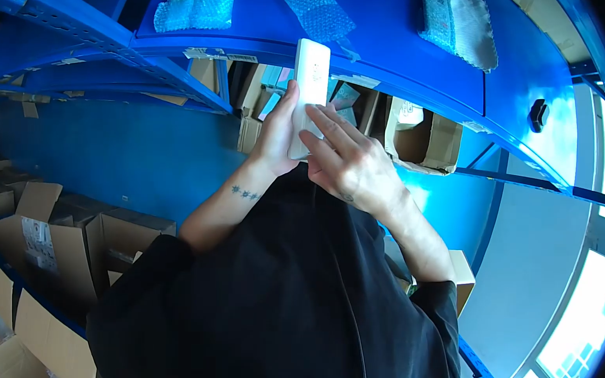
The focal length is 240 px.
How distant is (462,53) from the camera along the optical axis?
0.329 metres

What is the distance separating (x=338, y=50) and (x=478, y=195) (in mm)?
1871

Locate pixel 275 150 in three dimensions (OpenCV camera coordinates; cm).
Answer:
(-3.1, -4.4, 27.7)

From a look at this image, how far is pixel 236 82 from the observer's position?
1192mm

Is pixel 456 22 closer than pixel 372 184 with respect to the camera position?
No

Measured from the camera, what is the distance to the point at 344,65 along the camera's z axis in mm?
333

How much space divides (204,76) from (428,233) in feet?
3.356

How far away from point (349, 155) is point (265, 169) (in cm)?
10.8

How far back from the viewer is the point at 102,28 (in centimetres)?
20.9

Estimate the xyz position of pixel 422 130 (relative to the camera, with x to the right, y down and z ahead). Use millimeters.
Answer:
(695, -324, 1218)

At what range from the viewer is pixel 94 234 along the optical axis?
1.067 metres

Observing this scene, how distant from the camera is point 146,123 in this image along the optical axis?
4.045 ft

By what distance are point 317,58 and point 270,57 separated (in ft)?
0.345

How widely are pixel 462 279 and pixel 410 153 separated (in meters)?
0.753

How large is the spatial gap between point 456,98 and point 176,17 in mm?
490

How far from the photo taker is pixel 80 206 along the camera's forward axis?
98.2 centimetres

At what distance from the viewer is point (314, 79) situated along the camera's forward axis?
28.3 centimetres

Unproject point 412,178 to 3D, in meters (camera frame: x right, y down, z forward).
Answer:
(0.721, -0.070, 1.454)

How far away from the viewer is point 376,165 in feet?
0.804
